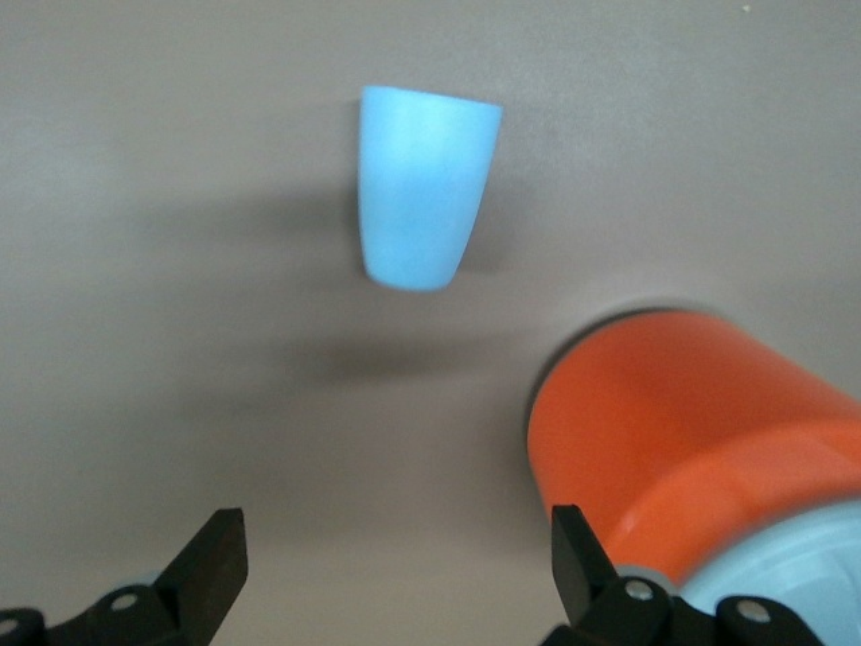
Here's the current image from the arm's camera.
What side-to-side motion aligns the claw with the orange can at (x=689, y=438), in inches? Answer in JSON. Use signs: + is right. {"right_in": 4.8}
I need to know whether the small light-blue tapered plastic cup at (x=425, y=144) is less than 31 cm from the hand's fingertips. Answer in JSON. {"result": true}
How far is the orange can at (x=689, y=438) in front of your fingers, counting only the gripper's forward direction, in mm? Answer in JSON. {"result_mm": 59}
